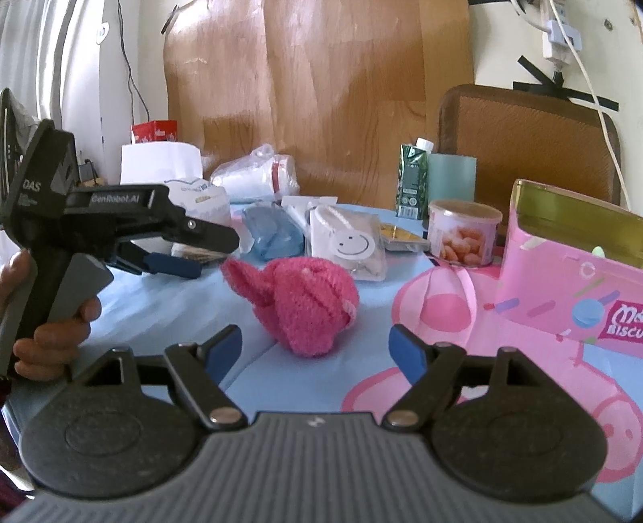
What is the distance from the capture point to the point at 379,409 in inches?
5.51

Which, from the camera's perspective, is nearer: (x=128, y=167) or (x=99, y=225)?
(x=99, y=225)

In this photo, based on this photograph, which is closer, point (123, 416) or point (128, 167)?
point (123, 416)

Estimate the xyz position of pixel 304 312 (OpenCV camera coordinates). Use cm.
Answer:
(-0.6, 2.9, 16.5)

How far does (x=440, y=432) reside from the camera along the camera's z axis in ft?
0.159

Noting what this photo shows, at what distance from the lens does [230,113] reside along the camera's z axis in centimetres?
62.4

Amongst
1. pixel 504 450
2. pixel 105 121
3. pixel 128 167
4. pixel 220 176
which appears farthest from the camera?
pixel 105 121

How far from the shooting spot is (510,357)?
0.075 meters

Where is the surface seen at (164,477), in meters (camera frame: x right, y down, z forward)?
(-0.025, 0.036, 0.035)

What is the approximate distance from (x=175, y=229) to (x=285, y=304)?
0.252ft

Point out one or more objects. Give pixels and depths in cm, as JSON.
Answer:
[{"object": "green carton", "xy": [414, 176], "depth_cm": 44.3}, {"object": "snack can", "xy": [462, 233], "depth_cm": 27.5}, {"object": "fluffy pink soft toy", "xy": [308, 303], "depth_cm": 16.6}, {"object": "smiley-face packet", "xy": [349, 246], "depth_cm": 26.8}, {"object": "open pink biscuit tin", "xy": [570, 278], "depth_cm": 15.4}]

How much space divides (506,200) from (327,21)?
18.25 inches

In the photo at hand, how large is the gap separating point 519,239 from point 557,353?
89 millimetres

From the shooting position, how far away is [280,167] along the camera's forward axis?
503mm

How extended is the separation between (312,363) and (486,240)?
0.721ft

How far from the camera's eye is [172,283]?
26.6cm

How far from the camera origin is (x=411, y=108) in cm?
46.2

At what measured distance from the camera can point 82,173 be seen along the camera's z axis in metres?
0.650
